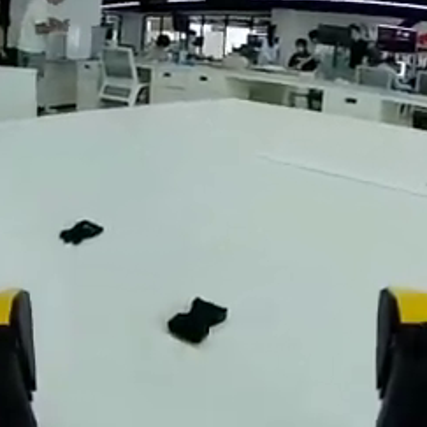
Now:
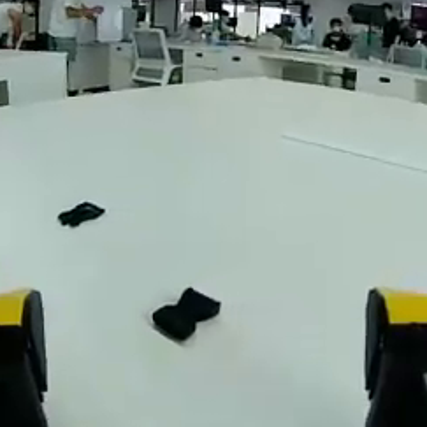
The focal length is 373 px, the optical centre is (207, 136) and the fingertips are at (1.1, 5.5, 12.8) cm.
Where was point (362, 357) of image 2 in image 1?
[374, 356]
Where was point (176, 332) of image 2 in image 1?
[191, 337]
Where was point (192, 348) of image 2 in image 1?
[205, 351]
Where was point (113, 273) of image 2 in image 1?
[120, 285]
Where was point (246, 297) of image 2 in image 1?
[247, 306]
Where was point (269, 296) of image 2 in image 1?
[267, 304]
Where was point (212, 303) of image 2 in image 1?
[219, 310]
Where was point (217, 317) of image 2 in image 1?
[224, 323]
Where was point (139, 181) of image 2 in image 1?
[129, 199]
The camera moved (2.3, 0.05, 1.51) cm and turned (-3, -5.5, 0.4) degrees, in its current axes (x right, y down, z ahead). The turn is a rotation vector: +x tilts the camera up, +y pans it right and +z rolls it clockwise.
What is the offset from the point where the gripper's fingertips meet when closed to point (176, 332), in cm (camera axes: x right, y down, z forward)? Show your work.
Same point in image 1: (191, 337)
Lens distortion: noticeable, but triangulation still works here
With the camera's turn undone = (191, 337) rotated by (3, 5.5, -0.4) degrees = (228, 313)
Disparity in x = 228 - 176 = 52 px
Pixels from centre = 228 - 207 = 21 px
Depth = (focal length * move right - pixels from centre * move ahead) / disparity = (373 * 2.3 - 21 * 1.51) / 52 = (857.9 - 31.71) / 52 = 826.19 / 52 = 15.9 cm
Right of the camera: about -1.5 cm
Down from the camera: about 9.4 cm
From the fingertips = (right, down, depth) - fingertips = (-1.5, 9.4, 15.9) - (1.1, 5.5, 12.8) = (-2.6, 3.9, 3.1) cm
Between the fingers? no
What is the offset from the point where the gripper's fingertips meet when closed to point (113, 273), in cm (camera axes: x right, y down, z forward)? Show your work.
Same point in image 1: (120, 285)
Lens distortion: noticeable, but triangulation still works here
With the camera's turn undone = (120, 285) rotated by (3, 5.5, -0.4) degrees = (159, 261)
Disparity in x = 159 - 113 = 46 px
Pixels from centre = 159 - 207 = -48 px
Depth = (focal length * move right - pixels from centre * move ahead) / disparity = (373 * 2.3 - (-48) * 1.51) / 46 = (857.9 - (-72.48)) / 46 = 930.38 / 46 = 20.2 cm
Right of the camera: about -5.5 cm
Down from the camera: about 8.0 cm
From the fingertips = (right, down, depth) - fingertips = (-5.5, 8.0, 20.2) - (1.1, 5.5, 12.8) = (-6.6, 2.5, 7.4) cm
Between the fingers? no
